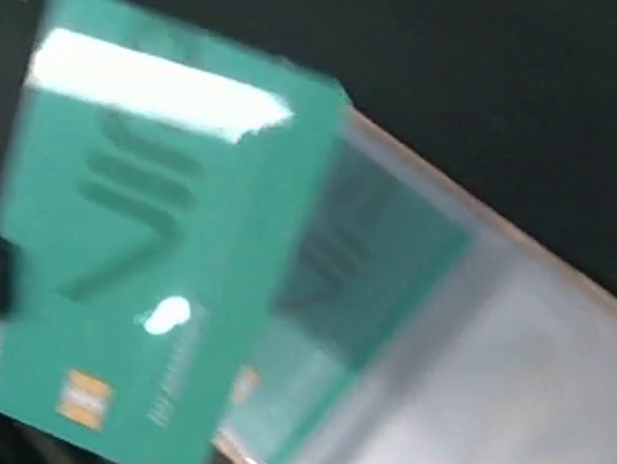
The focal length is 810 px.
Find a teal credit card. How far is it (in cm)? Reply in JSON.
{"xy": [154, 265], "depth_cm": 14.7}
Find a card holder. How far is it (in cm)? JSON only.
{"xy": [562, 415], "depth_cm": 19.0}
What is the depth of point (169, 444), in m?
0.157
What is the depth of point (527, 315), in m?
0.200
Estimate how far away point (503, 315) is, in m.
0.203
